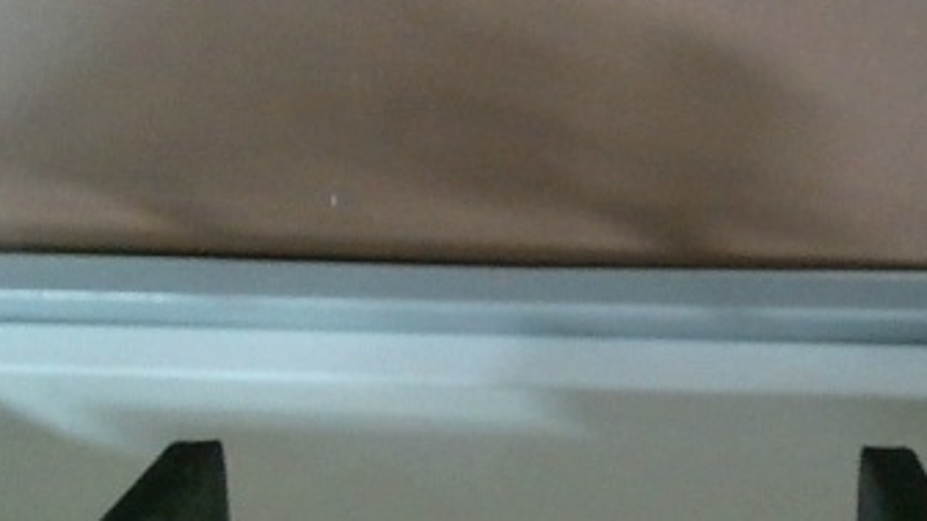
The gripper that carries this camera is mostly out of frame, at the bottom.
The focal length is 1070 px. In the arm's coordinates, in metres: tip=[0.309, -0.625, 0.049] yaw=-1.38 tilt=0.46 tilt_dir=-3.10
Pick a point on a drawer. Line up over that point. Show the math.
Drawer: at (522, 379)
Where the gripper would land: (562, 373)
Offset right in the picture ≈ -0.006 m
Offset up in the picture ≈ -0.001 m
Picture right, in the arm's axes = (cos(yaw), sin(yaw)) = (cos(-1.38), sin(-1.38)) = (0.190, -0.982)
Picture up, in the arm's axes = (-sin(yaw), cos(yaw)) = (0.982, 0.190)
Move = offset right * picture right + offset up * picture up = -0.006 * (0.190, -0.982) + (-0.001) * (0.982, 0.190) = (-0.002, 0.006) m
Target = tip + move = (0.309, -0.625) + (-0.002, 0.006) = (0.307, -0.619) m
Length of the move = sqrt((-0.002)^2 + 0.006^2) = 0.006 m
Lined up before moving (within 0.02 m)? 0.006 < 0.02, so yes
